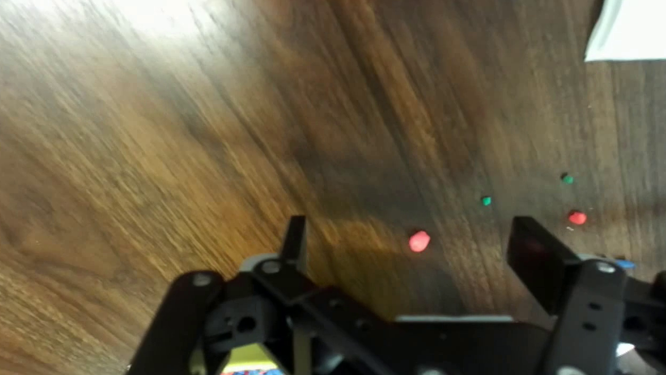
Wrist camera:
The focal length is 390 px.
**Question:** Estimate the distance from the camera to the surface at (563, 148). Answer in inches. Reply in plain English.
**Answer:** The distance from the camera to the surface at (563, 148) is 6.9 inches.

**Question:** Could you estimate how far the dark brown round table at pixel (151, 156) is from the camera? Answer in inches. Reply in plain English.
**Answer:** The distance between the lens and the dark brown round table at pixel (151, 156) is 6.7 inches.

**Question:** Need depth of the surface at (521, 133) from the camera. Answer in inches. Reply in plain English.
**Answer:** The image puts the surface at (521, 133) at a depth of 6.7 inches.

**Question:** Determine whether the surface at (204, 211) is positioned at a distance of less than 4 inches from the camera. (Y/N)
**Answer:** N

**Question:** Looking at this photo, what's the depth of the surface at (69, 128)? Answer in inches. Reply in plain English.
**Answer:** The surface at (69, 128) appears at a camera distance of 6.4 inches.

